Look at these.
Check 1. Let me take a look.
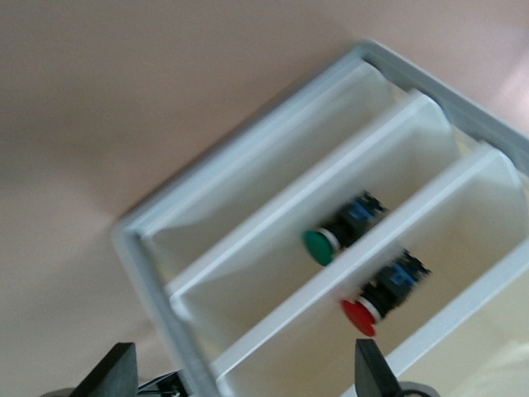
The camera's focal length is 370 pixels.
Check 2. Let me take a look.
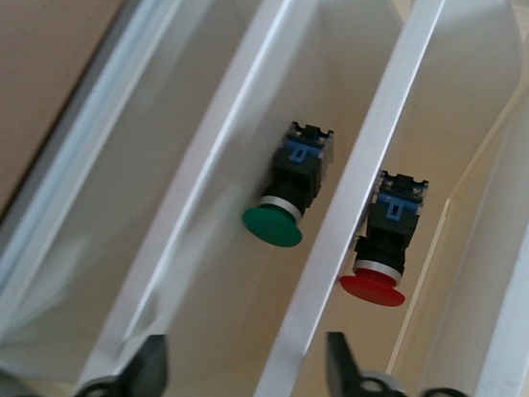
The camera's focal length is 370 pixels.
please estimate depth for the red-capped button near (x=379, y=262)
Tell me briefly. Roughly 21.5 cm from the viewpoint.
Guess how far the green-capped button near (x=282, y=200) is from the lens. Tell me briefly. Roughly 21.4 cm.
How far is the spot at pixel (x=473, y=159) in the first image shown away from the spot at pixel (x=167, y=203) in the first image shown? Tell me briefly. I'd say 24.2 cm.
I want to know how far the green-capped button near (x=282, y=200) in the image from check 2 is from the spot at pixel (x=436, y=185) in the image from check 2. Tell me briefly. roughly 24.2 cm
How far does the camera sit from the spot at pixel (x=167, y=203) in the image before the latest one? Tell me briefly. 32.2 cm or so.
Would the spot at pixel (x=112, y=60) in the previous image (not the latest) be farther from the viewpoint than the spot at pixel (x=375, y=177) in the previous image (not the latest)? no
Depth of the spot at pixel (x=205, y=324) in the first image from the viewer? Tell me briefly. The camera is 29.0 cm from the spot at pixel (x=205, y=324) in the first image.
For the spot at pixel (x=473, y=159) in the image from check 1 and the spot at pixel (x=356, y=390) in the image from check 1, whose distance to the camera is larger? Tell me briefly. The farther one is the spot at pixel (x=473, y=159) in the image from check 1.
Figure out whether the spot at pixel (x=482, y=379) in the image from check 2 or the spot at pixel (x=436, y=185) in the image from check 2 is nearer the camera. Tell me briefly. It's the spot at pixel (x=482, y=379) in the image from check 2.
